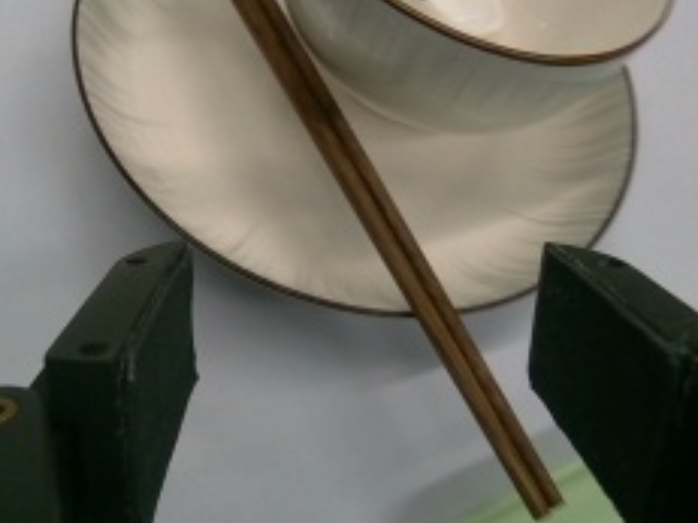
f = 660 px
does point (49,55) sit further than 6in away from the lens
Yes

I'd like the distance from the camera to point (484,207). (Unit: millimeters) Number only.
227

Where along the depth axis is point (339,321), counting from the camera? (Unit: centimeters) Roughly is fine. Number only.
20

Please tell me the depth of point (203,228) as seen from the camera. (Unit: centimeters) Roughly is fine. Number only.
19

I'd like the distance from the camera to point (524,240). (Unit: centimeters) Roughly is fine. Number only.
22

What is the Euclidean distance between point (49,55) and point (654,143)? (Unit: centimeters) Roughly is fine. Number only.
23

